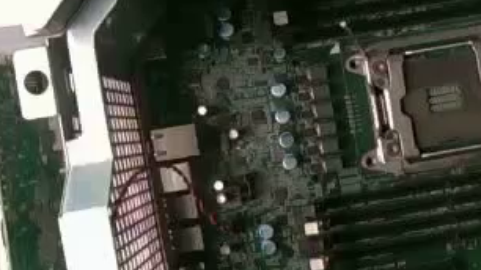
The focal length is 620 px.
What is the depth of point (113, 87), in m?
0.28
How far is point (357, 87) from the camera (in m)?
0.35
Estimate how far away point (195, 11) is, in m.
0.35
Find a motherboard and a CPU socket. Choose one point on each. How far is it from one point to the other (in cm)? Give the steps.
Motherboard: at (428, 140), depth ≈ 35.1 cm
CPU socket: at (445, 91), depth ≈ 35.1 cm
Gap in the image plane ≈ 2.9 cm
Depth gap = 35.1 - 35.1 = 0.0 cm
Distance = sqrt(gap in the image plane^2 + depth gap^2) = sqrt(2.9^2 + 0.0^2) = 2.9 cm
